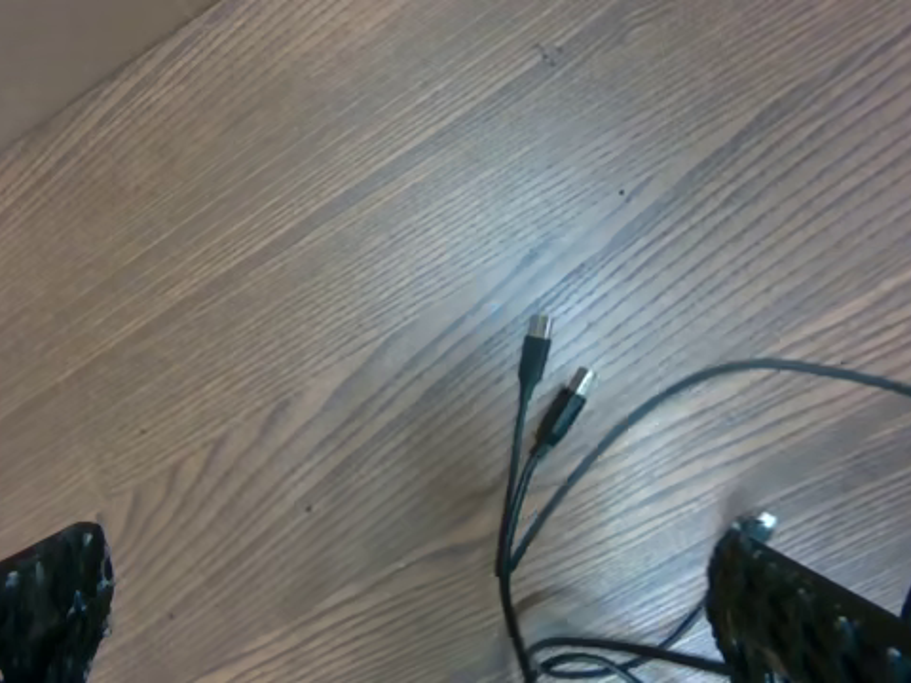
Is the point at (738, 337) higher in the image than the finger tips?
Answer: yes
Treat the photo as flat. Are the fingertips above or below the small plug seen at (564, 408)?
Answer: below
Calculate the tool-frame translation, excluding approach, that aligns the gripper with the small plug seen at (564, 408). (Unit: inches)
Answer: right 3.4; down 4.8
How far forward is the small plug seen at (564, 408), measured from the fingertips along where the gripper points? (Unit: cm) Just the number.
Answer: 23.6
